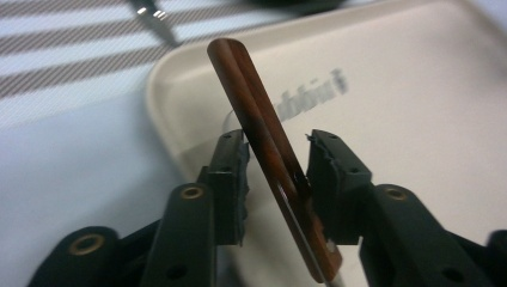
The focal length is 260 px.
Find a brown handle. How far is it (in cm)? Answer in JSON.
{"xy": [263, 133], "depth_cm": 8.8}
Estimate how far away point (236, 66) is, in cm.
8.7
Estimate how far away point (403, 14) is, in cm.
25.1
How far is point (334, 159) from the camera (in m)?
0.081
